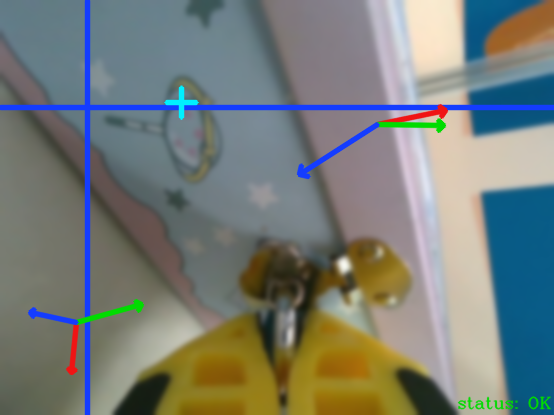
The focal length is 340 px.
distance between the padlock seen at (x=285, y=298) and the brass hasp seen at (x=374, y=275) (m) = 0.022
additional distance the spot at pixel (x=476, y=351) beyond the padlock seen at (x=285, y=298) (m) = 0.482
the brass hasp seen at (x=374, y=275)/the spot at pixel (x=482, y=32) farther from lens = spot at pixel (x=482, y=32)
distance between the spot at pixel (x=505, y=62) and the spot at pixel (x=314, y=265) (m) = 0.743
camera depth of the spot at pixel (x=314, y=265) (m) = 0.082
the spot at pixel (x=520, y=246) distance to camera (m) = 0.570
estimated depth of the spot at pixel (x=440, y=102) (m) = 0.690
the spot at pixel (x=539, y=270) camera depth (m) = 0.551
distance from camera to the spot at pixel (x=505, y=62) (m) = 0.628
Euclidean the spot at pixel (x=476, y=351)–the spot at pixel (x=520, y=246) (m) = 0.191
